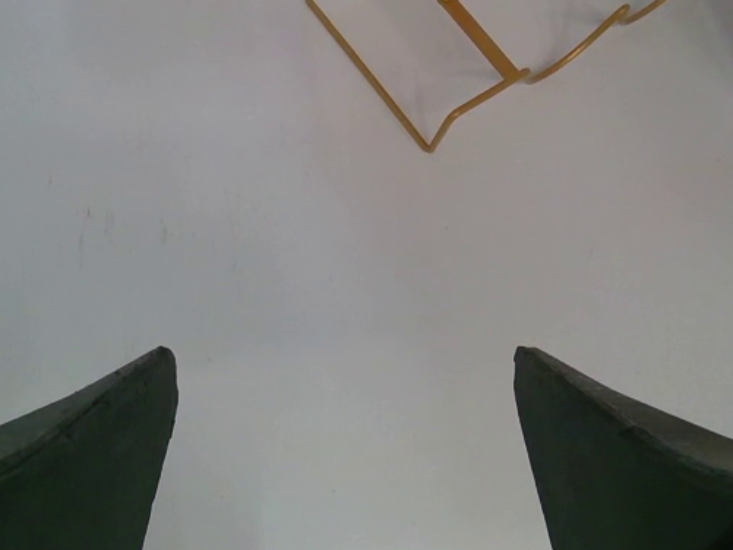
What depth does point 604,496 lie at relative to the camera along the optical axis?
0.317 ft

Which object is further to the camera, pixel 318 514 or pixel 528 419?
pixel 318 514

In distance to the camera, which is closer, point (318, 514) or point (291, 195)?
point (318, 514)

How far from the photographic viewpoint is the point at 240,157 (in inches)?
14.64

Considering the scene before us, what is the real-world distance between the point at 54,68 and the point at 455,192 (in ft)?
0.908

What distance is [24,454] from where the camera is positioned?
0.080 metres

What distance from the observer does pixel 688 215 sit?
1.377 feet

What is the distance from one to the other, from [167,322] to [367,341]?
12.0 centimetres

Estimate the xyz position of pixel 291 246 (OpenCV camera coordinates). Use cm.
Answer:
(-4.7, -1.8, 36.0)

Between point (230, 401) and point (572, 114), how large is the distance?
1.044 ft

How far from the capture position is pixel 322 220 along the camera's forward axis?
36.9cm

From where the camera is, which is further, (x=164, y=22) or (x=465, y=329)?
(x=164, y=22)

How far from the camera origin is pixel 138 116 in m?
0.368

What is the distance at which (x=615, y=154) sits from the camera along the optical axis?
42.5 cm

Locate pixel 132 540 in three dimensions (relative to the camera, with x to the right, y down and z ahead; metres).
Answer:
(-0.049, 0.055, 0.115)

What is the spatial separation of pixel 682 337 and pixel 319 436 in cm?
25.5

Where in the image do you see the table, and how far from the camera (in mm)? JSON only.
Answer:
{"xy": [245, 233], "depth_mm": 357}

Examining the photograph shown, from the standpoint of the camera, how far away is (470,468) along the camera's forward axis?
0.338 m
